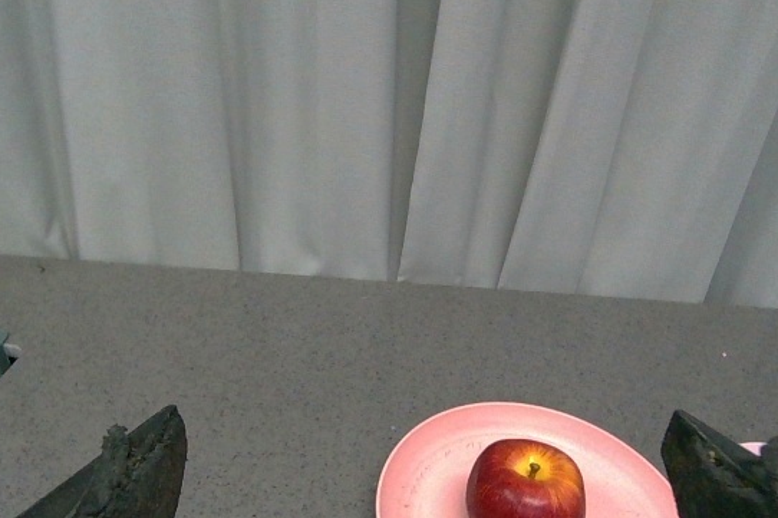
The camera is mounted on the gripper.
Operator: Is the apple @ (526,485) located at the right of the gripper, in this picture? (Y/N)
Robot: Y
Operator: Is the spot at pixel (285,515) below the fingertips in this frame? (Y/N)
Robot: Y
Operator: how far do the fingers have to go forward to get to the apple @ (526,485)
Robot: 0.183 metres
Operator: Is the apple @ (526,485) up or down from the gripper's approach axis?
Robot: down
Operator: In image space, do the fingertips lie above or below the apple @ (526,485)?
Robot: above
